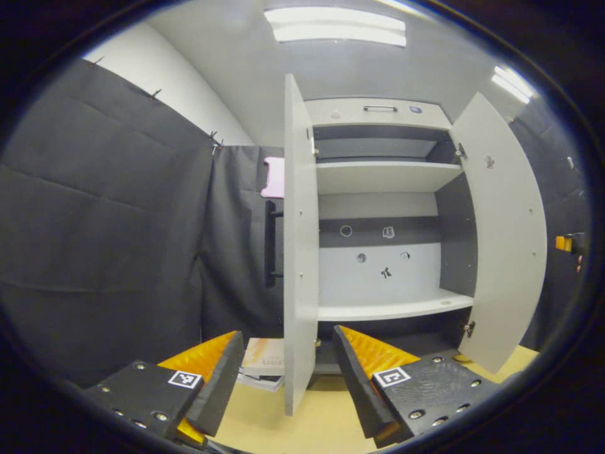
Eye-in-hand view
The grey cabinet @ (382, 176) appears at a camera distance of 23.2 in.
Seen from the camera, the spot at pixel (416, 188) lies at a depth of 26.3 in.
Between the spot at pixel (201, 320) and the spot at pixel (238, 126), the one closer to the camera is the spot at pixel (201, 320).
The distance from the grey cabinet @ (382, 176) to the spot at pixel (161, 262) is 38.9 in.
The spot at pixel (346, 283) is at a depth of 27.8 in.
The distance between the lens and the spot at pixel (227, 304) is 38.8 in.
Relative to the camera, the spot at pixel (353, 227) sits at a depth of 29.2 in.
The spot at pixel (161, 262) is at a depth of 29.6 in.
